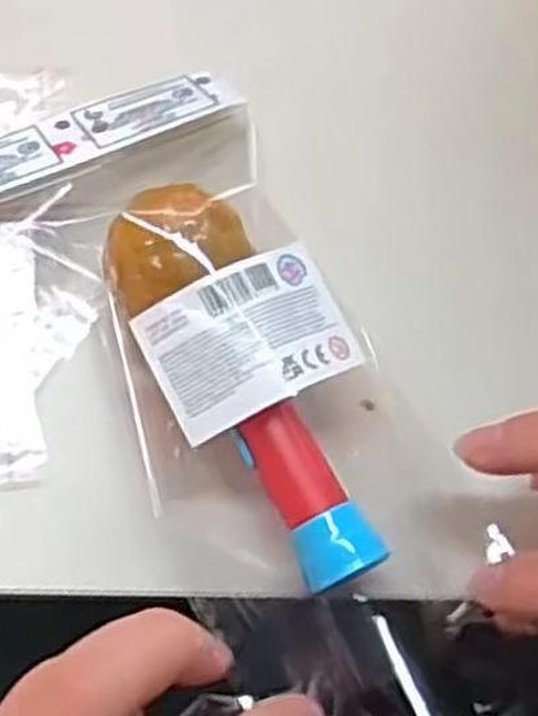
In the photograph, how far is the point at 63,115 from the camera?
1.034 feet

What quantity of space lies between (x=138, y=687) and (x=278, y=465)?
0.246 ft

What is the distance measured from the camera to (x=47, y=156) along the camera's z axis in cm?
30.2

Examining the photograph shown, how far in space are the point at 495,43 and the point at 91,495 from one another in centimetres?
24.1

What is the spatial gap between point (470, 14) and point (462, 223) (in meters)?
0.084

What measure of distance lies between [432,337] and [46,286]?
17.3 cm

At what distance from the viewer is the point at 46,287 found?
30.1cm

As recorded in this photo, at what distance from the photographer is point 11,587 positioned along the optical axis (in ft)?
0.911

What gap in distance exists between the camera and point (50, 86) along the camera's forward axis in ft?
1.055

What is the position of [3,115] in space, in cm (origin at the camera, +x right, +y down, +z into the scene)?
(-9.0, -8.2, 31.4)

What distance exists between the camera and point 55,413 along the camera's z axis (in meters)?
0.292

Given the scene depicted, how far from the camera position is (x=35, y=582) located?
0.279 m

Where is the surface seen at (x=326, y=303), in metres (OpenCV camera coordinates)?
(0.016, -0.016, 0.278)

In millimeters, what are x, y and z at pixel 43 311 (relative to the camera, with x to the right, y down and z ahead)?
(-71, -15, 299)

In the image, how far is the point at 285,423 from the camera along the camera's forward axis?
0.888 feet

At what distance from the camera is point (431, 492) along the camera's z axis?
307 mm
